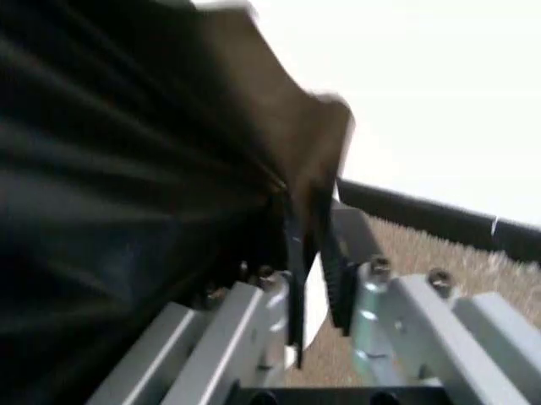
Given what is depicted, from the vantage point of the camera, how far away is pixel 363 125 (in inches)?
16.35

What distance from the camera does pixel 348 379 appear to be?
0.387 metres

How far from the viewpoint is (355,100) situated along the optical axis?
0.399m

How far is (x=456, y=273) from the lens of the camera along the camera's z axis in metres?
0.401

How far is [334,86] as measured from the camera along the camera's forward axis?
406 mm
